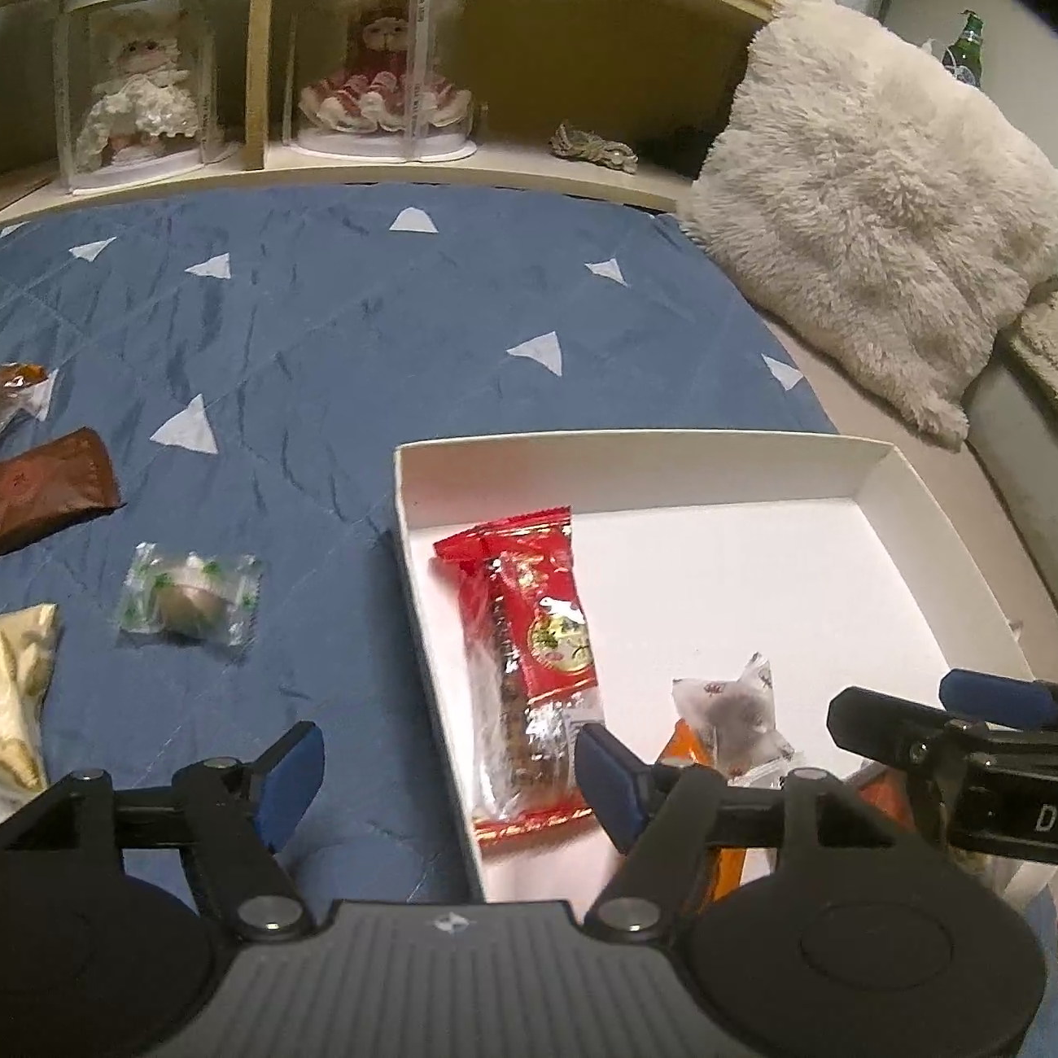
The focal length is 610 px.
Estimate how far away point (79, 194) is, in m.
0.39
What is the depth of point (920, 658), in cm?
27.4
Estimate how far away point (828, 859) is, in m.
0.06
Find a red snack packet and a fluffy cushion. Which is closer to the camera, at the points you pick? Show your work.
Red snack packet: at (521, 608), depth ≈ 22.6 cm
Fluffy cushion: at (868, 200), depth ≈ 33.3 cm
Depths: 22.6 < 33.3
Answer: red snack packet
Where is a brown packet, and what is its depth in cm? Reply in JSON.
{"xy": [59, 483], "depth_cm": 23.7}
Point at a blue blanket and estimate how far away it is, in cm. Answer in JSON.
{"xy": [326, 336], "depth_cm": 32.4}
